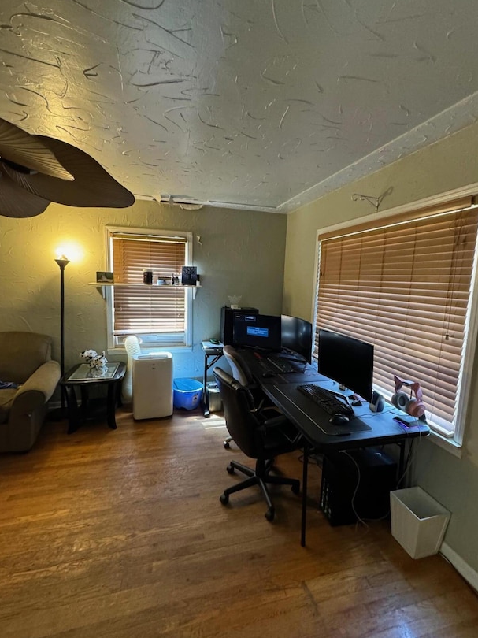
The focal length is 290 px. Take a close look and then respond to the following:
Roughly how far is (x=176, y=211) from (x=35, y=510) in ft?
10.1

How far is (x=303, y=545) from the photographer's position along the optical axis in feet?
5.80

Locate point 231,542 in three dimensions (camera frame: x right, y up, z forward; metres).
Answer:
(-0.05, -1.35, 1.77)

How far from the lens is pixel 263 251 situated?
3846mm

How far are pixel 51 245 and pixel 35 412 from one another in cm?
174

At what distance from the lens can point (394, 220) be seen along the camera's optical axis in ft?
6.83

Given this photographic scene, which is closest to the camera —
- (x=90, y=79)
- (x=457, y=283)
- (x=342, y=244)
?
(x=90, y=79)

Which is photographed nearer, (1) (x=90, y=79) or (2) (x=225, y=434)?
(1) (x=90, y=79)

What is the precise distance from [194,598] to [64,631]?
22.6 inches

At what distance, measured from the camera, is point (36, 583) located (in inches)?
59.5

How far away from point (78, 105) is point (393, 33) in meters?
1.52

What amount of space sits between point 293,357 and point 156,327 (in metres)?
1.75

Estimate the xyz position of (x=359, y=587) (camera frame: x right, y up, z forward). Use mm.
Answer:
(630, -1403, 1532)

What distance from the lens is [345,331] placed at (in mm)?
2686

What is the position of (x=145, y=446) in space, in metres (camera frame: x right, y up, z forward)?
(-0.88, -1.20, 2.75)

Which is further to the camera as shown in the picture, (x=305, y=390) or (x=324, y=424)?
(x=305, y=390)

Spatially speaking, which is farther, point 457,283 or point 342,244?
point 342,244

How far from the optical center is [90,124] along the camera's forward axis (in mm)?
1744

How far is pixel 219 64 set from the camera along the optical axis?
1217 millimetres

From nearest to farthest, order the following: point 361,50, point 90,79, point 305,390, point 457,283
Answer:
1. point 361,50
2. point 90,79
3. point 457,283
4. point 305,390

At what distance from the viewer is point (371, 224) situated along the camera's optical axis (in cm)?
231

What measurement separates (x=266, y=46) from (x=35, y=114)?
139 centimetres

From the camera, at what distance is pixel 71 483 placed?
2247 mm
